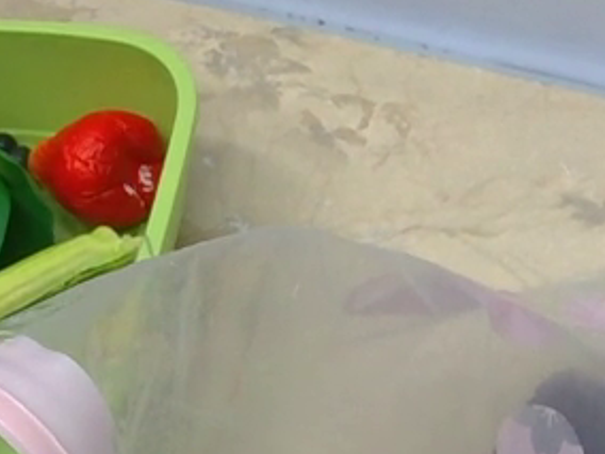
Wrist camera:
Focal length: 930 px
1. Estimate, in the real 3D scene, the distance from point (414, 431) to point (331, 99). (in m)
Around 0.24 metres.
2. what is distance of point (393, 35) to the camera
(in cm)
Around 55 centimetres.
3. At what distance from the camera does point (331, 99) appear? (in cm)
Around 52 centimetres.
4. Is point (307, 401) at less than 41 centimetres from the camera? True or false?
True.
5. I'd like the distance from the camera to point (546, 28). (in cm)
Around 51 centimetres.
